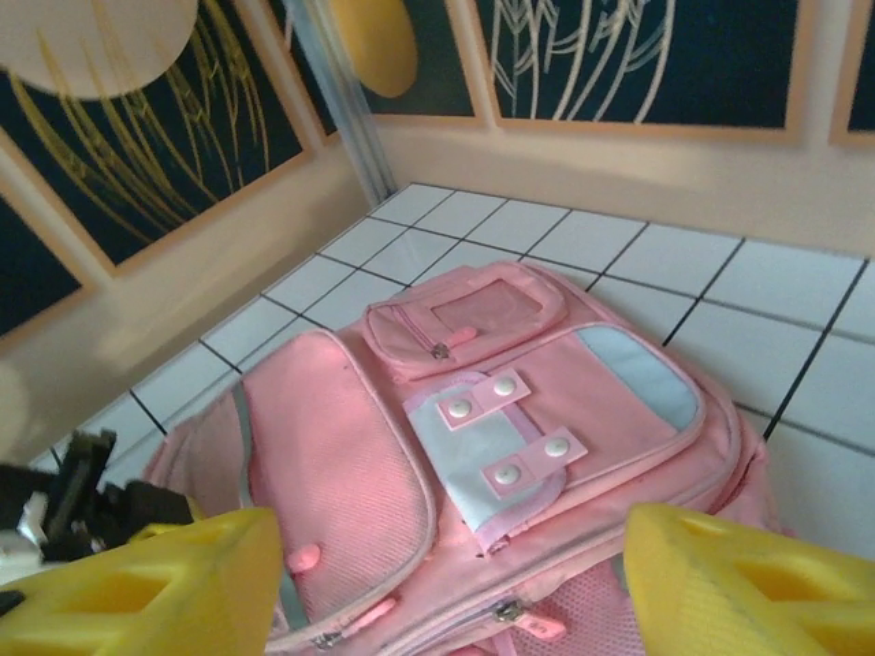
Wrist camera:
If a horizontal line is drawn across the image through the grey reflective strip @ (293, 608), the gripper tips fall above it.
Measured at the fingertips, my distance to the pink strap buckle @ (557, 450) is 233mm.
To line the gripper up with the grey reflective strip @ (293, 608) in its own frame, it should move 79mm left and 187mm down.
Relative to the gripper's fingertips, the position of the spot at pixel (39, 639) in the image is lower.
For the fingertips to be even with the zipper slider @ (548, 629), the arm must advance 109mm.
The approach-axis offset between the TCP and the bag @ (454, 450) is 195mm.
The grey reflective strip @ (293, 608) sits 237mm from the gripper's fingertips.
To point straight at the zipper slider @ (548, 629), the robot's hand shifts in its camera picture down.
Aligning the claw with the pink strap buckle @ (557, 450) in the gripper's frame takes 67mm right and 128mm down.
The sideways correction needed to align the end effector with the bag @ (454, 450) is 8mm right.
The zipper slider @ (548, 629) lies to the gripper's right.
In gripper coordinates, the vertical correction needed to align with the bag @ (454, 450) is 138mm down.
